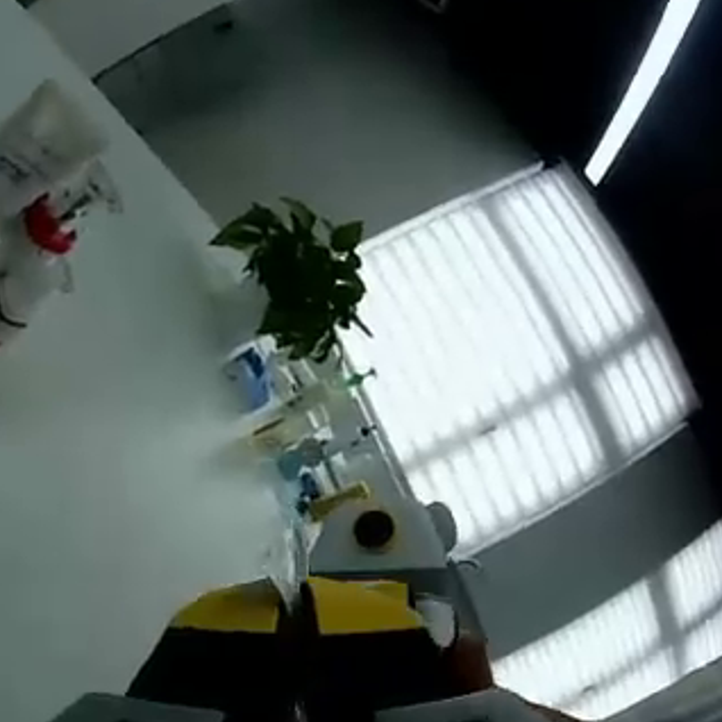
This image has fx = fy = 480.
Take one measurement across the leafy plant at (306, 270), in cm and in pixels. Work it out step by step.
Real size ≈ 31.1 cm
Opposite edges: (274, 209), (337, 327)
Size in the image = √((337 − 274)² + (327 − 209)²) = 134 px
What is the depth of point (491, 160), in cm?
240.7
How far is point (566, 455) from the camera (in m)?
2.13
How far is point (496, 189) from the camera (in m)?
2.39
